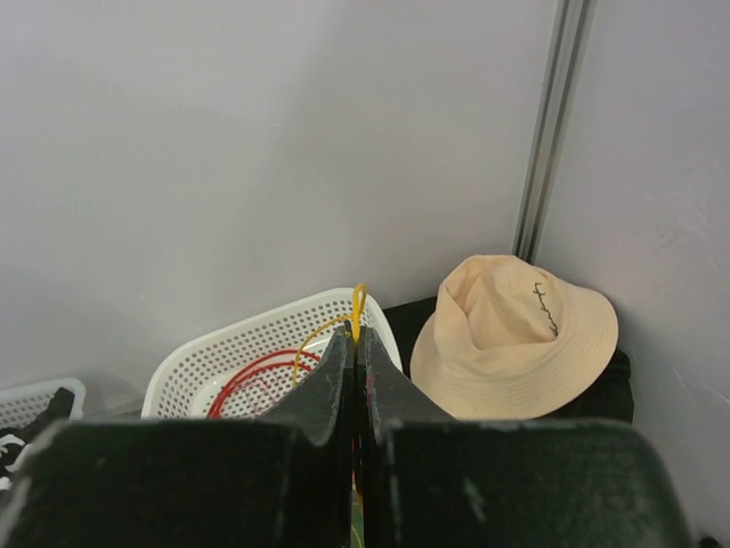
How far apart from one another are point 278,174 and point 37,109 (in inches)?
9.79

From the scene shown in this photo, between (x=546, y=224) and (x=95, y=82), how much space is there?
613 mm

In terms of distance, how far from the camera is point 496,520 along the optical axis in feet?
0.097

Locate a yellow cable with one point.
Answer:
(358,306)

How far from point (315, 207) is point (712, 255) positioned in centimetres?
44.4

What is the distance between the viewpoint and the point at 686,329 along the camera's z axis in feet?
1.588

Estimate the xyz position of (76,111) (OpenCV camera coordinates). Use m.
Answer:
(-0.286, -0.164, 0.441)

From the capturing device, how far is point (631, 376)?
1.921 feet

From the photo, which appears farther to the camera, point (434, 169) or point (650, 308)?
point (434, 169)

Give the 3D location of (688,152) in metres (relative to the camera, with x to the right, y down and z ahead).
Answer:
(0.316, -0.119, 0.428)

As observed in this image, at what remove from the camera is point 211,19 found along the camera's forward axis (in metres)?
0.424

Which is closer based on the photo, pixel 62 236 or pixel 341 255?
pixel 62 236

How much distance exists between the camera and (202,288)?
24.88 inches

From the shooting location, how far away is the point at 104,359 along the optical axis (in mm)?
665

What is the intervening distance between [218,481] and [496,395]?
55.2 cm

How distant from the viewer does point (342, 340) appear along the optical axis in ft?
0.419

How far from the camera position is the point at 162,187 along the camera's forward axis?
0.519m

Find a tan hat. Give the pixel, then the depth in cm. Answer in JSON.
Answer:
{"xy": [513, 337], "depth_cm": 57.9}

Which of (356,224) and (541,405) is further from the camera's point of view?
(356,224)
